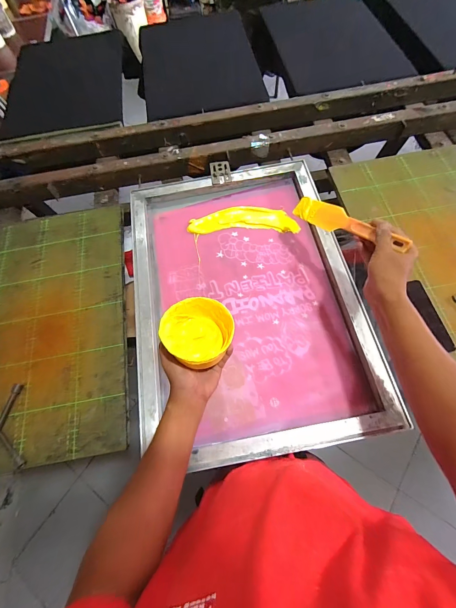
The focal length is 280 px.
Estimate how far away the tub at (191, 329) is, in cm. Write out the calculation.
Edge pixels: (158, 333), (234, 333)
Actual size ≈ 12.4 cm
Size in the image = 234 - 158 = 76 px
Distance = focal length * actual size / size in the image = 280 * 12.4 / 76 = 45.7 cm
